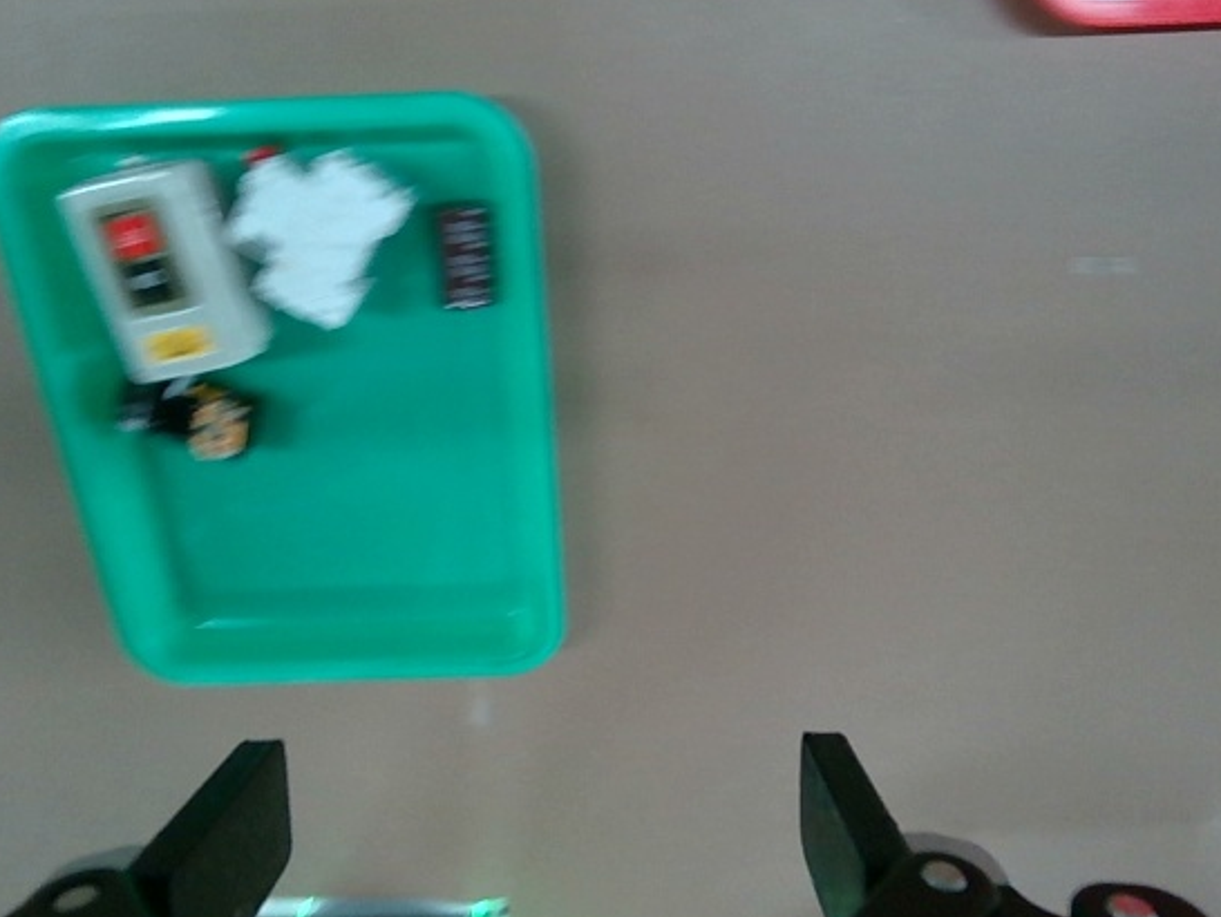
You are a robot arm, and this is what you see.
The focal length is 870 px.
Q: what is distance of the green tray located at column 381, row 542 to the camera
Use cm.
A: 52.0
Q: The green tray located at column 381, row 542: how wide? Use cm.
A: 26.5
